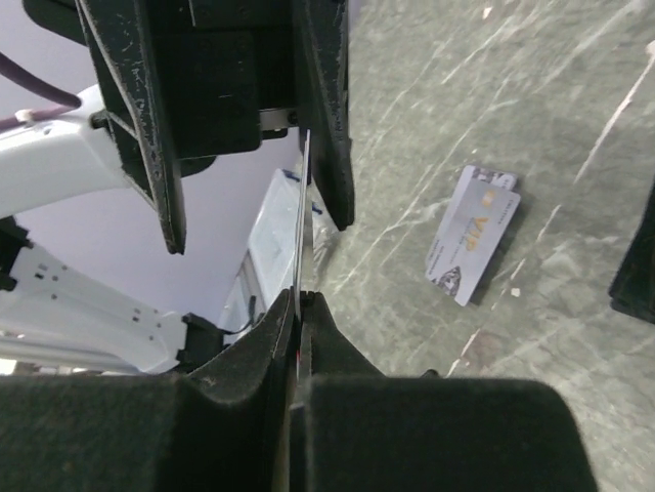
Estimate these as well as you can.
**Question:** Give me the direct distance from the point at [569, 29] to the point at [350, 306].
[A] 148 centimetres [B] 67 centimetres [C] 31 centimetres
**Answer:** C

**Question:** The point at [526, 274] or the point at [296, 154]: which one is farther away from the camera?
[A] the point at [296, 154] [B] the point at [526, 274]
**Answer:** A

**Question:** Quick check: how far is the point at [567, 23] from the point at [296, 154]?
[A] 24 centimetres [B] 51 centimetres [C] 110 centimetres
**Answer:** B

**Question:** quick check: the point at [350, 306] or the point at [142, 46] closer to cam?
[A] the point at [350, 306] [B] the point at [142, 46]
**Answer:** B

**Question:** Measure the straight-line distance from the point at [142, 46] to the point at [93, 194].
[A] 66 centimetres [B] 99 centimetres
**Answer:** A

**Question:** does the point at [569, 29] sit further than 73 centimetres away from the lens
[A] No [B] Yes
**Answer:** A

